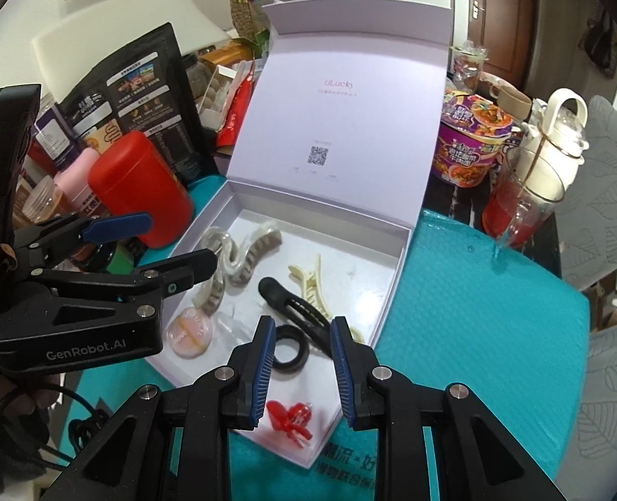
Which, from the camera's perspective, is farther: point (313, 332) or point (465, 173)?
point (465, 173)

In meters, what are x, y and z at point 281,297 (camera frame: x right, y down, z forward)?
(-0.025, 0.043, 0.236)

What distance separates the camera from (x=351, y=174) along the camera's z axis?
0.799ft

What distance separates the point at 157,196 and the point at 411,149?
0.301 metres

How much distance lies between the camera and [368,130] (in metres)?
0.234

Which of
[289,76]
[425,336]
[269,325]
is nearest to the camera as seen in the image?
[269,325]

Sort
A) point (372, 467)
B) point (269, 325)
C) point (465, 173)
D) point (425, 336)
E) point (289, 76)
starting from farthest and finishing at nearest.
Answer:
point (465, 173)
point (289, 76)
point (425, 336)
point (372, 467)
point (269, 325)

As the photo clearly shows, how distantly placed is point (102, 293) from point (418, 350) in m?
0.252

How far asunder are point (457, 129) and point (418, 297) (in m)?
0.207

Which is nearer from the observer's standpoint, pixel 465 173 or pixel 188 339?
pixel 188 339

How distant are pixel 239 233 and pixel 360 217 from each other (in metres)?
0.159

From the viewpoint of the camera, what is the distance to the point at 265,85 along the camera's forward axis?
274 millimetres

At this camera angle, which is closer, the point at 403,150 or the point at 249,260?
the point at 403,150

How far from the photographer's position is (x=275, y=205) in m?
0.301

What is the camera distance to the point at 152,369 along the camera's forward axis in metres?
0.243

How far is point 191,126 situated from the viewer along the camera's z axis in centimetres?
31.4

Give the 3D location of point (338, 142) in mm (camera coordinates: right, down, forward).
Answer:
(31, -110, 246)

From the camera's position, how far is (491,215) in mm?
263

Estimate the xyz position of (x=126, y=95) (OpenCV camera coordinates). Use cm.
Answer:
(-25.0, -21.6, 24.4)

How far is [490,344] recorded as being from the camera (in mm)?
206

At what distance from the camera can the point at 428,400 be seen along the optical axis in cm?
6.5

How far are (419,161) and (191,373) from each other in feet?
1.043

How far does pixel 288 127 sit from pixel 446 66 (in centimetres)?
19.5
